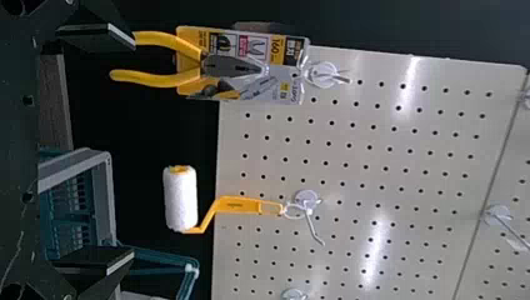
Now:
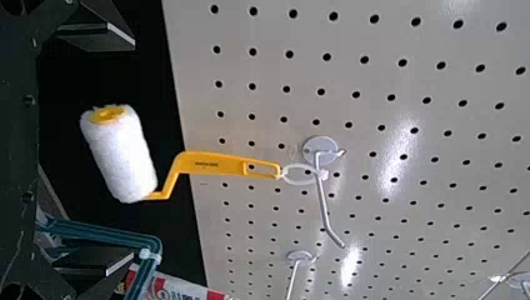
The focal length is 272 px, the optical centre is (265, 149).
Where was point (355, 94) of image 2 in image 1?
[325, 163]
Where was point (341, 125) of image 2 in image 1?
[318, 182]
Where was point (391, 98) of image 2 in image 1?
[346, 165]
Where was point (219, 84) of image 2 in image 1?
[245, 156]
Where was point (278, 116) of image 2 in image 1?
[279, 176]
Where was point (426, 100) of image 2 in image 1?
[365, 167]
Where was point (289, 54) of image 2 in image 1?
[287, 139]
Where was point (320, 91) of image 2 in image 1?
[305, 161]
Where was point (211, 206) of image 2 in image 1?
[227, 247]
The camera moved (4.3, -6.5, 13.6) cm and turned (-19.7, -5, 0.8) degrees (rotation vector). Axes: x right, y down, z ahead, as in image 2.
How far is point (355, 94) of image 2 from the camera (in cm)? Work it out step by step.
Match in image 1: (325, 163)
Lens distortion: small
With the camera's turn undone = (325, 163) rotated by (19.7, 5, -0.8) degrees = (353, 65)
Shift in y = 65 - 94 = -29 px
Pixels from centre = 65 - 149 = -84 px
Depth = (focal length · move down - pixels from centre · move ahead) / shift = (272 · (-6.5) - (-84) · 13.6) / (-29) = (-1768 - (-1142.4)) / (-29) = -625.6 / (-29) = 21.6 cm
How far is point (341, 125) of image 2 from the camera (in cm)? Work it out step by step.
Match in image 1: (318, 182)
Lens distortion: small
With the camera's turn undone = (318, 182) rotated by (19.7, 5, -0.8) degrees = (344, 86)
Shift in y = 86 - 125 = -39 px
Pixels from centre = 86 - 149 = -63 px
Depth = (focal length · move down - pixels from centre · move ahead) / shift = (272 · (-6.5) - (-63) · 13.6) / (-39) = (-1768 - (-856.8)) / (-39) = -911.2 / (-39) = 23.4 cm
